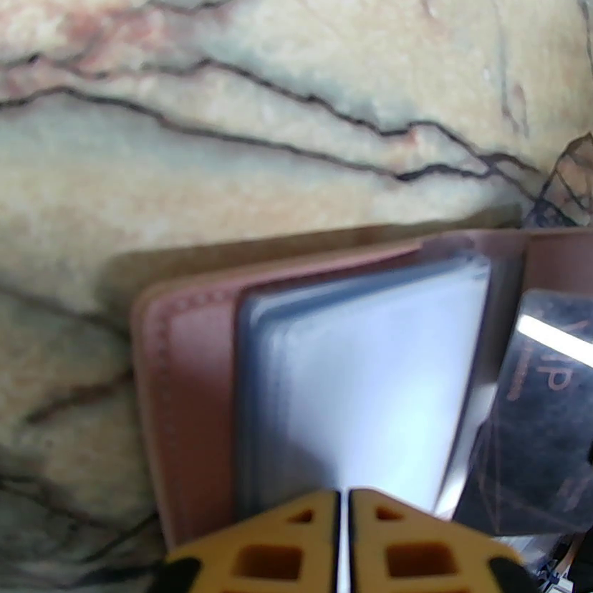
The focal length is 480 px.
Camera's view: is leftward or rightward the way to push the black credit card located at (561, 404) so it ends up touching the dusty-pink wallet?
Leftward.
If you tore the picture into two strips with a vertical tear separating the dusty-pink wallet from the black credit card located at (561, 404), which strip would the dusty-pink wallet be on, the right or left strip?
Left.
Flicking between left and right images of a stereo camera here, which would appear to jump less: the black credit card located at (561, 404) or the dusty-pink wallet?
The black credit card.
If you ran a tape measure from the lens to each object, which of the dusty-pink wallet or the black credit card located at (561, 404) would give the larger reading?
The black credit card.
